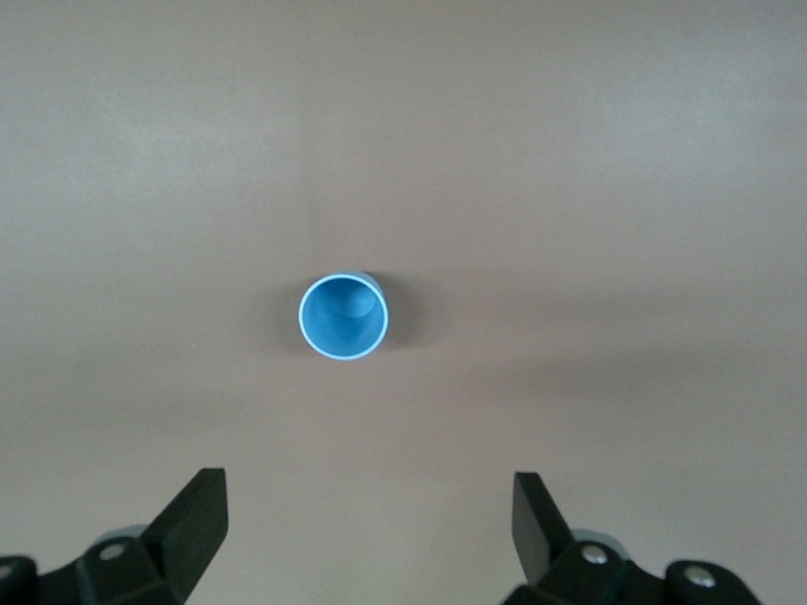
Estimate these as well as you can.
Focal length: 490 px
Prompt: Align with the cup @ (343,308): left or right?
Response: Looks like left.

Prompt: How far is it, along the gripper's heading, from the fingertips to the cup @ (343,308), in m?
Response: Estimated 0.382 meters.

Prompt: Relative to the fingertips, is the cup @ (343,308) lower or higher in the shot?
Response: In the shot, the cup @ (343,308) appears higher than the fingertips.

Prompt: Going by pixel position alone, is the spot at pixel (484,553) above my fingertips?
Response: No.

